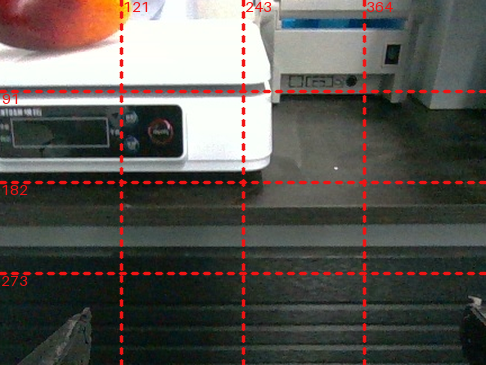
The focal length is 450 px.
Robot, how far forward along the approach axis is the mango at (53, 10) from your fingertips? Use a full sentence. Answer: The fingertips would draw level with the mango at (53, 10) after a forward move of 29.2 centimetres.
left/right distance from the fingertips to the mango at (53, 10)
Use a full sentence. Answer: I need to move sideways to line up with the mango at (53, 10), and the move is 14.4 centimetres left.
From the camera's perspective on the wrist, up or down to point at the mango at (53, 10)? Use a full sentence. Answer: To be aimed dead at the mango at (53, 10), I should move in my camera view up.
